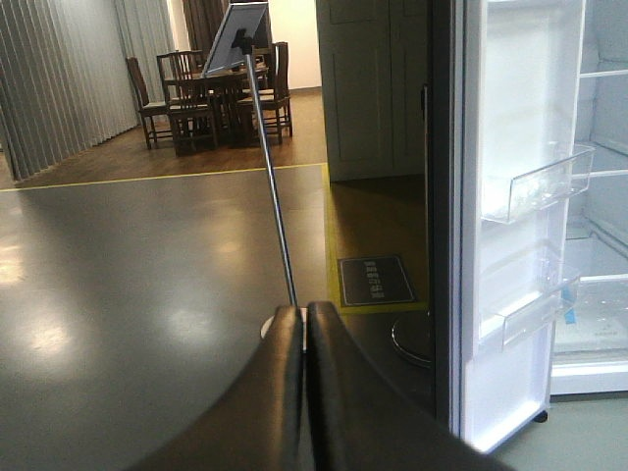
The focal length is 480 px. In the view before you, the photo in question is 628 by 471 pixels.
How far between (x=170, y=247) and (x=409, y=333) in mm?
1560

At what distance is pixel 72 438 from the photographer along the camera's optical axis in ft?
4.66

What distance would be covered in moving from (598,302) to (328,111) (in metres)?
2.43

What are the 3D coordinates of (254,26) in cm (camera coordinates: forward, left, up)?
(146.3, 14.2, 56.0)

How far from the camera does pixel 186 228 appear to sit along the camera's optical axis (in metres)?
3.02

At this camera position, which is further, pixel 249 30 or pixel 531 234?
pixel 249 30

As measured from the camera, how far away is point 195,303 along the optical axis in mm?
2109

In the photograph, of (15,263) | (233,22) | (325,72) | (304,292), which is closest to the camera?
(233,22)

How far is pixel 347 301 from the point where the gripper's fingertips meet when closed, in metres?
1.90

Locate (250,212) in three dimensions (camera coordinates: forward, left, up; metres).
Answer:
(3.182, 0.338, 0.008)

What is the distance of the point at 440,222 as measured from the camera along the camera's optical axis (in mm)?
906

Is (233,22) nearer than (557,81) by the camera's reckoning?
No

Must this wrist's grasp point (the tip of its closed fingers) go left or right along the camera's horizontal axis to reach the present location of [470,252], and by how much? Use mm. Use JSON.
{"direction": "right", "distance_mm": 309}

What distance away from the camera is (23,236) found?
3.15 meters

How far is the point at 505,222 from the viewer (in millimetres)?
853

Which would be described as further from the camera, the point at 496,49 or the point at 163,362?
the point at 163,362

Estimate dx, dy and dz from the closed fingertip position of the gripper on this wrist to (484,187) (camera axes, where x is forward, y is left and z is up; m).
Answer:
(0.743, -0.322, 0.076)

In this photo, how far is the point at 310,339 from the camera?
10.0cm

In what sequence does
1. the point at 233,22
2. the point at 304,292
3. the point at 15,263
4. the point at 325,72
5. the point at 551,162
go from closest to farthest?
1. the point at 551,162
2. the point at 233,22
3. the point at 304,292
4. the point at 15,263
5. the point at 325,72

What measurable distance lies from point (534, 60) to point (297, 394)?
38.70 inches

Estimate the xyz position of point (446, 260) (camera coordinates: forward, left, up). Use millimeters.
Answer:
(915, -272, -88)

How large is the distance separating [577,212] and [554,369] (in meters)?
0.56

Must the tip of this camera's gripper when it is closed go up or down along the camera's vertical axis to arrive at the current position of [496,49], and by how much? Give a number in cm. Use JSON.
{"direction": "up", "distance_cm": 31.2}

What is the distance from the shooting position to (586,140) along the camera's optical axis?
4.956 ft

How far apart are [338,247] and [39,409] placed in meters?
1.46

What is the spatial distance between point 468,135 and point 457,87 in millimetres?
83

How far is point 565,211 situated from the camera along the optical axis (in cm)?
103.4
